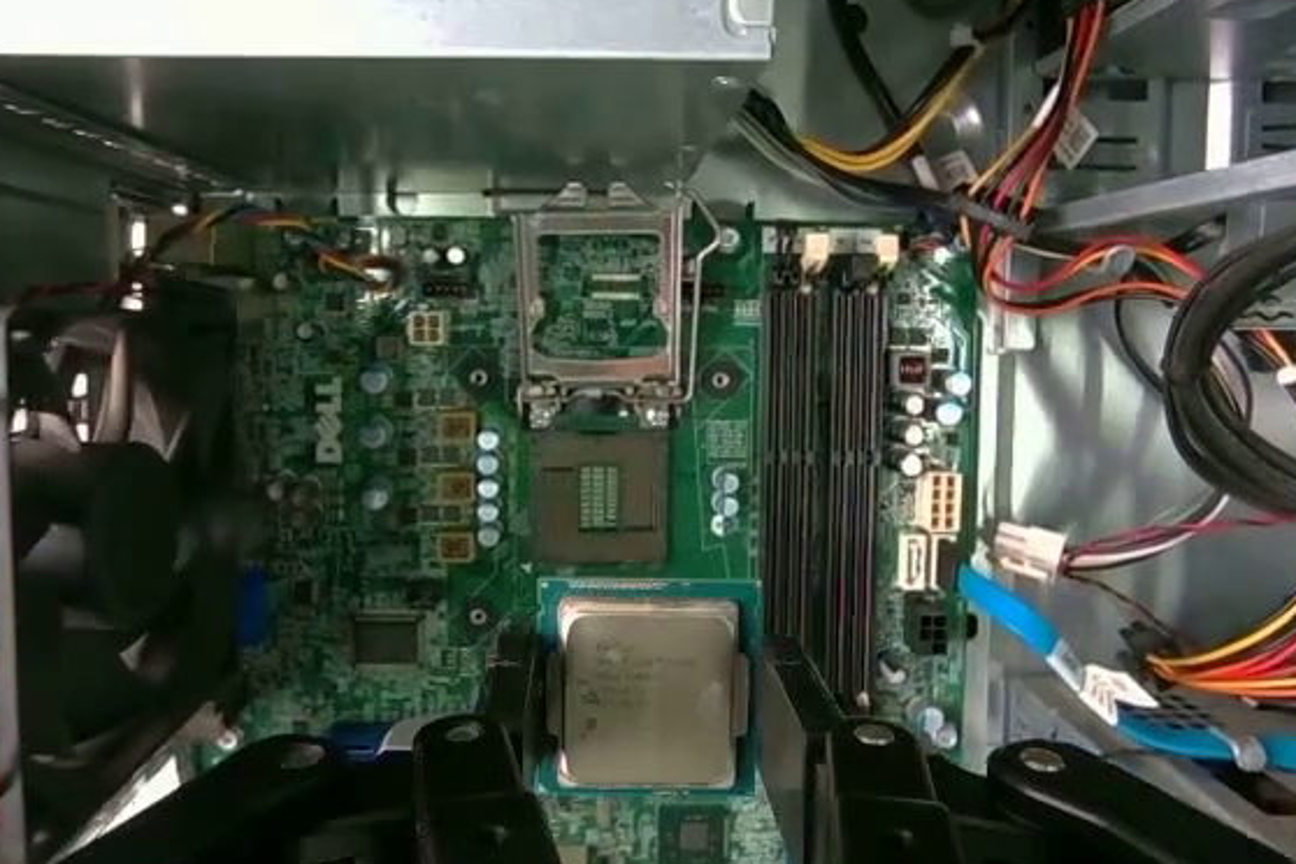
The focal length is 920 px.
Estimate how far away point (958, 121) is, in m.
0.294
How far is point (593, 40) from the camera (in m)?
0.142
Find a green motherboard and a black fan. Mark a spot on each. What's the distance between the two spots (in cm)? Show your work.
Green motherboard: at (442, 516), depth ≈ 28.7 cm
Black fan: at (142, 658), depth ≈ 20.8 cm
Difference in the image plane ≈ 5.8 cm
Depth difference = 28.7 - 20.8 = 7.9 cm
Distance = √(difference in the image plane² + depth difference²) = √(5.8² + 7.9²) = 9.8 cm
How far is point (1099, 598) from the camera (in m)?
0.306
